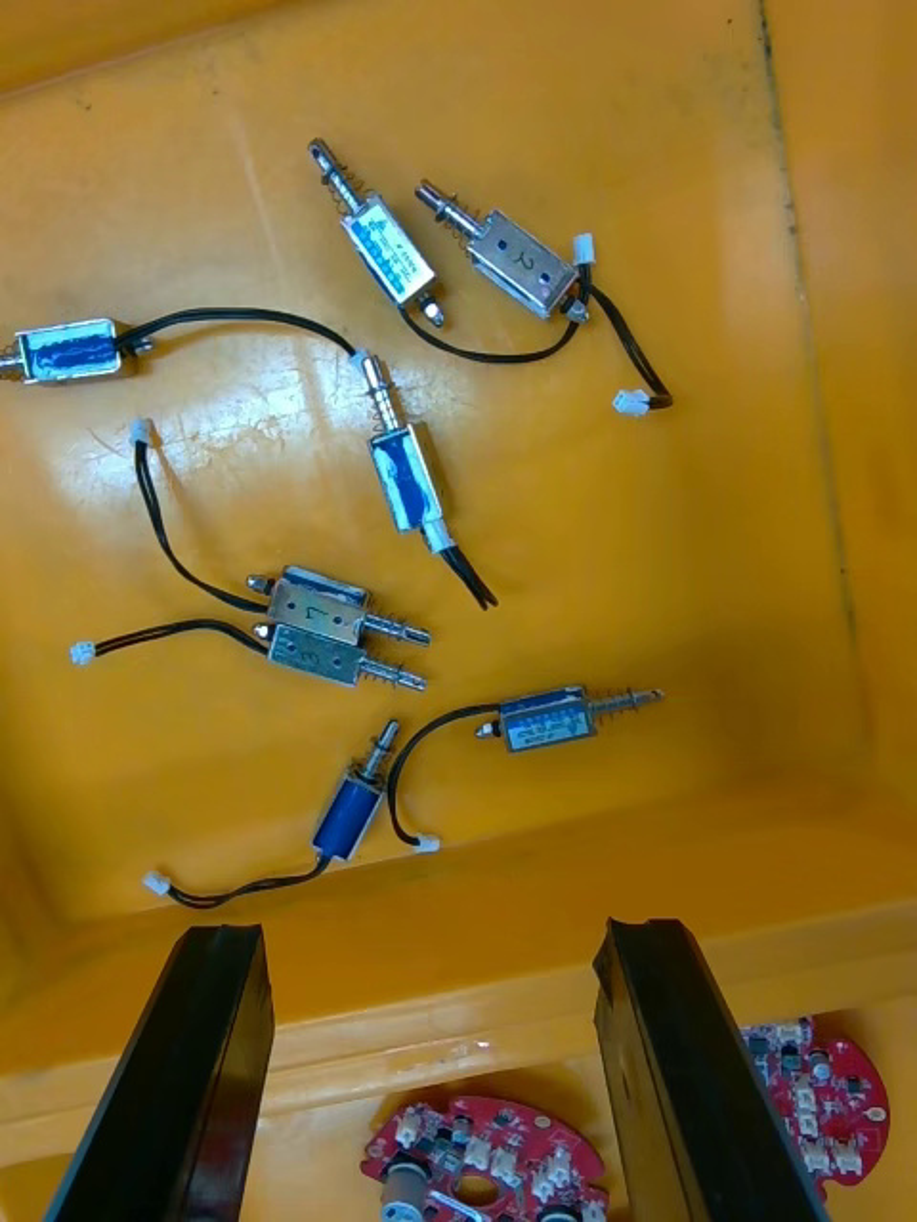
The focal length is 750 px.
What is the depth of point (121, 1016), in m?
0.228
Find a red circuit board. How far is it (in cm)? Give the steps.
Pixel: (526, 1159)
Opposite edges: (367, 1158), (598, 1158)
Apparent span = 598 - 367 = 231 px
Physical span ≈ 8.9 cm
Depth = focal length × physical span / apparent span = 750 × 8.9 / 231 = 28.9 cm
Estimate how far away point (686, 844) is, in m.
0.240
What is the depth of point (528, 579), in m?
0.245
